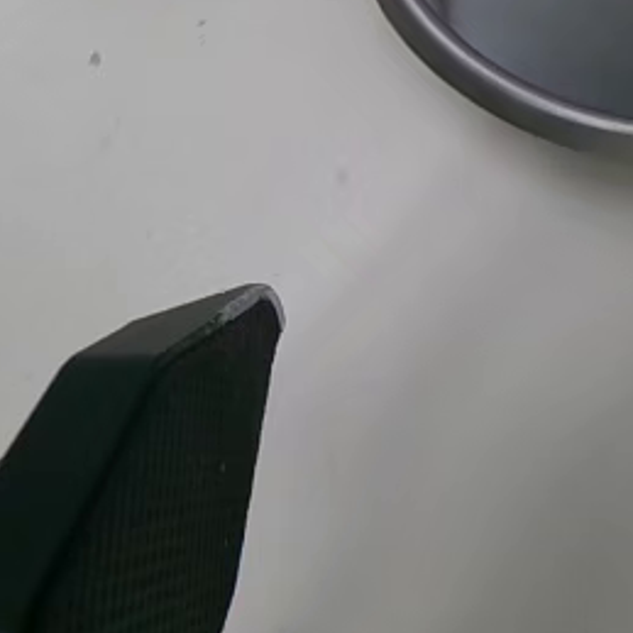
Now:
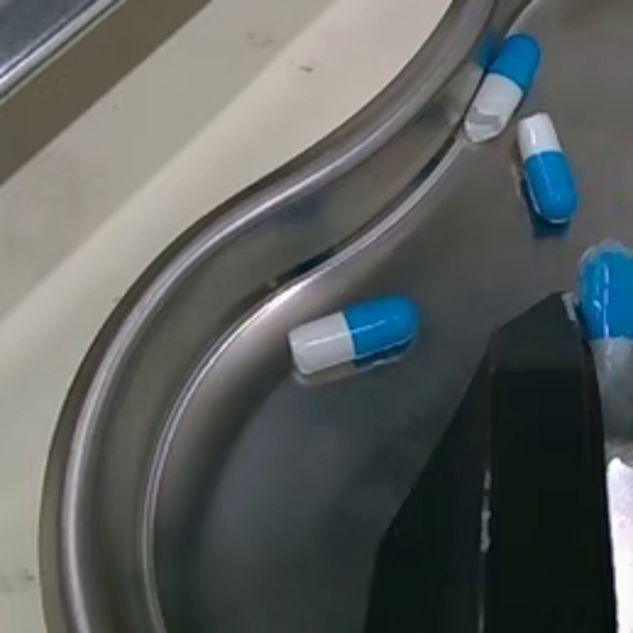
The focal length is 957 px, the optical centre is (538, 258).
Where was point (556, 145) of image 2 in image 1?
out of view
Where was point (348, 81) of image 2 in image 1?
out of view
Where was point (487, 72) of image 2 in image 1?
out of view
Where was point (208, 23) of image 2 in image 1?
out of view
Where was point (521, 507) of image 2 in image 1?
on the gripper
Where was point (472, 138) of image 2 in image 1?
out of view
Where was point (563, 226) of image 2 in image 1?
out of view
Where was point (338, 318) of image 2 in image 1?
out of view
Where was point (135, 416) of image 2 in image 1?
out of view
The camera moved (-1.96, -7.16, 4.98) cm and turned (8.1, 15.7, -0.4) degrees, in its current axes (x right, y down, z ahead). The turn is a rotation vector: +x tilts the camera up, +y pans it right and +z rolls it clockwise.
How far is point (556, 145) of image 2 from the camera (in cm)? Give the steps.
Same point in image 1: out of view, so can't triangulate
Depth by eye ≈ 16.5 cm
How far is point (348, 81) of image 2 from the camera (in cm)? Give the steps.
Same point in image 1: out of view, so can't triangulate
Depth by eye ≈ 17.1 cm
